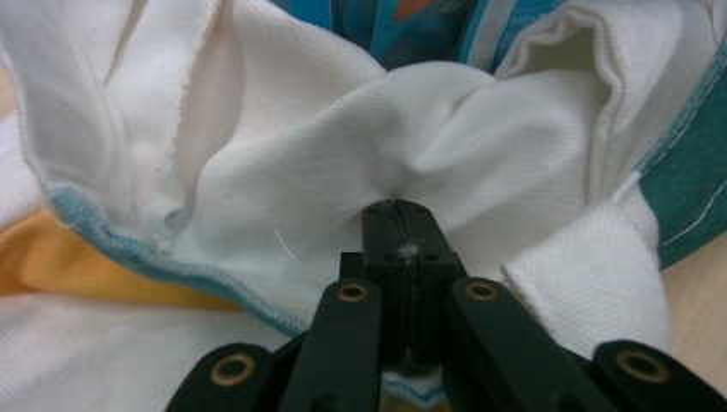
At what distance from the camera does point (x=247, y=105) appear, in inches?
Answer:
5.3 in or so.
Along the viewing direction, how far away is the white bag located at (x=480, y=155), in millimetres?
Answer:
Roughly 102 mm.
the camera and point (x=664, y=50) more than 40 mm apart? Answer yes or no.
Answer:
yes
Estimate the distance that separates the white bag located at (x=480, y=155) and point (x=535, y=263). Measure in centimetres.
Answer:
It comes to 3.3 cm.
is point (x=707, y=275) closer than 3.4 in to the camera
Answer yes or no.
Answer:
no
